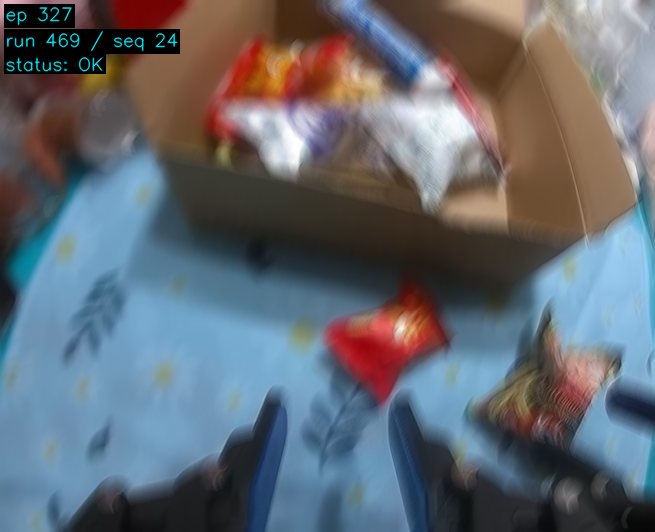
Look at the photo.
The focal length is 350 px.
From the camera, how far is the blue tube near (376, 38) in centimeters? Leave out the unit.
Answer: 22.6
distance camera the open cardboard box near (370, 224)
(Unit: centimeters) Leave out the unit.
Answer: 17.8
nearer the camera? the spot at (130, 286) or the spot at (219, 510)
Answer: spot at (219, 510)
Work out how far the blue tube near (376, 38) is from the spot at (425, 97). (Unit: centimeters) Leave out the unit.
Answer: 6.2
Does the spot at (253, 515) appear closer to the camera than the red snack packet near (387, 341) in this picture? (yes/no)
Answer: Yes.
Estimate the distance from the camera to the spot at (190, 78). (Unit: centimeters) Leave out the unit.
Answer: 17.3
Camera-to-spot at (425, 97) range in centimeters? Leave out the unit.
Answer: 22.6
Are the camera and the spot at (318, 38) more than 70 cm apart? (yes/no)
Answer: No.
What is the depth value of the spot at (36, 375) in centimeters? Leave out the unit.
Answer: 17.3
